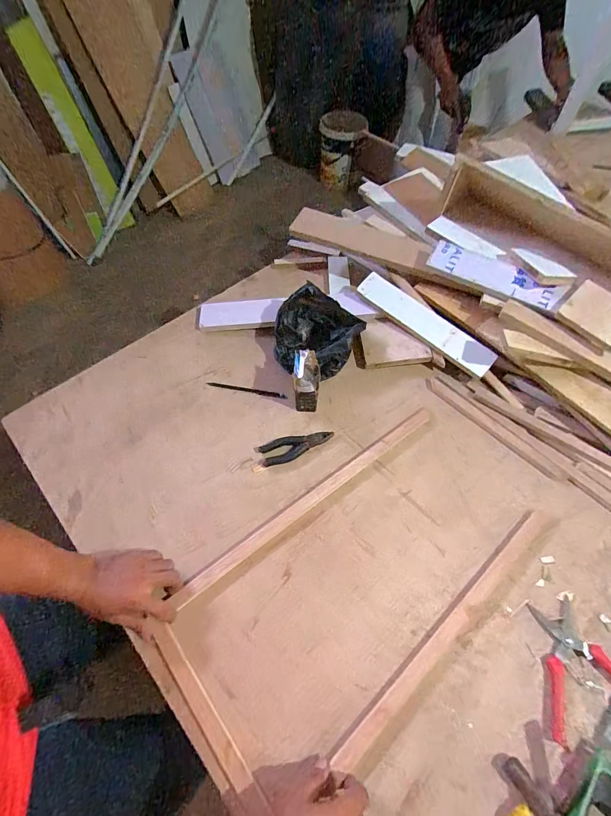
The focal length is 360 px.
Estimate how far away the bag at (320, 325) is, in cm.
78.2
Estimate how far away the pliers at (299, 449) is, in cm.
71.1
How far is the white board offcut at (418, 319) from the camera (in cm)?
79.9
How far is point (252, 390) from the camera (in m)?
0.768
